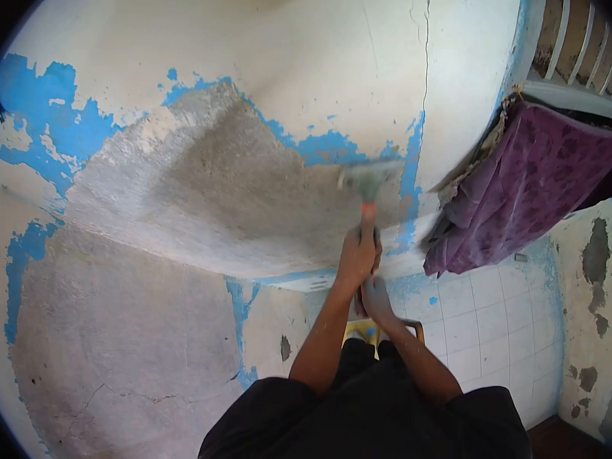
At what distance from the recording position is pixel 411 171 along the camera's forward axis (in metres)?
0.377

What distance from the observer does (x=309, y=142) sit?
30.0cm

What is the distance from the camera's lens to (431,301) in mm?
1616

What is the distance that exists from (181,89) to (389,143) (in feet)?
0.906

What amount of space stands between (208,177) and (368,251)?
27.9 cm

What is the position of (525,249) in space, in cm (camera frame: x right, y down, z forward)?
(198.0, 16.0, 142.3)

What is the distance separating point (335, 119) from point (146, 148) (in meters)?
0.252

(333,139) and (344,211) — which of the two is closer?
(333,139)

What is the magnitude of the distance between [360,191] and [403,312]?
1.649 m

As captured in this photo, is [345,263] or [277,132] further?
[345,263]

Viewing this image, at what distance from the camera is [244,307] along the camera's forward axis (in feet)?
3.503

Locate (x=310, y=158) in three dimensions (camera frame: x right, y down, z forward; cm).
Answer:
(0.6, -10.4, 33.4)

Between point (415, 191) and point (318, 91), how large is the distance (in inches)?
12.57

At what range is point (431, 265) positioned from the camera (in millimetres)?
748

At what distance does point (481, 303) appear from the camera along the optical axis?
145.8cm

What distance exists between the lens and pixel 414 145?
1.019 ft

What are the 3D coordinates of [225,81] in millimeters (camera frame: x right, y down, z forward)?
(-81, -149, 192)

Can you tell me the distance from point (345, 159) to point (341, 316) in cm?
25.7

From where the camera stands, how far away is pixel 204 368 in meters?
0.694

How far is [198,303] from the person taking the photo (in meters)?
0.796

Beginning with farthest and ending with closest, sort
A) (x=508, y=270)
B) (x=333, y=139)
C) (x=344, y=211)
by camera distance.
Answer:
(x=508, y=270)
(x=344, y=211)
(x=333, y=139)

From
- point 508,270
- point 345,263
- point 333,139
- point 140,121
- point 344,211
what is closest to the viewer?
point 140,121

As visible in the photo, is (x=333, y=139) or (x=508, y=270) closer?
(x=333, y=139)
